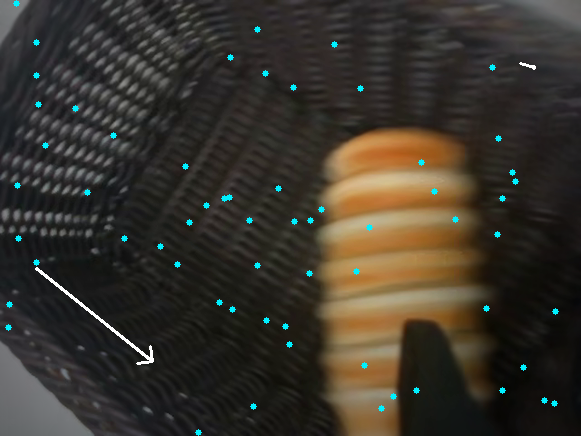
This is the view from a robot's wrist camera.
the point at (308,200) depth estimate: 11.4 inches
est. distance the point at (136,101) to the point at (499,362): 8.8 inches
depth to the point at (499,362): 10.0 inches
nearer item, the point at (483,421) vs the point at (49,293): the point at (483,421)
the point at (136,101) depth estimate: 11.7 inches
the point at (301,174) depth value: 11.6 inches
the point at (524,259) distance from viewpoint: 10.1 inches
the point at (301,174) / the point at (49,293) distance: 5.4 inches
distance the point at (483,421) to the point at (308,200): 8.2 inches
